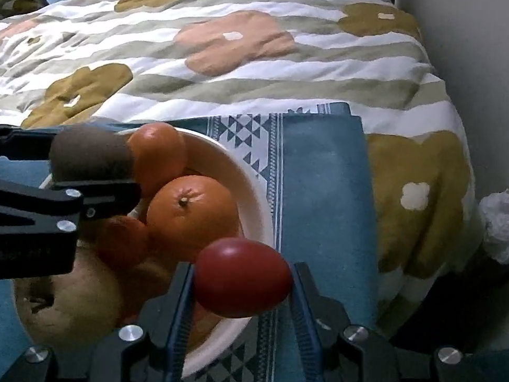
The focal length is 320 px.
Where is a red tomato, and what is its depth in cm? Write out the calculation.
Location: (240, 278)
Edges: (193, 277), (291, 277)
Size in pixels = 291 − 193 = 98 px
Actual size ≈ 3.5 cm
Distance = focal length × actual size ÷ size in pixels = 320 × 3.5 ÷ 98 = 11.4 cm
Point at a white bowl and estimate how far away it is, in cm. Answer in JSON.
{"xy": [214, 161], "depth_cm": 24.1}
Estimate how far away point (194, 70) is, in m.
0.651
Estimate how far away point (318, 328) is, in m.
0.080
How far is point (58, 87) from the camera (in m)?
0.686
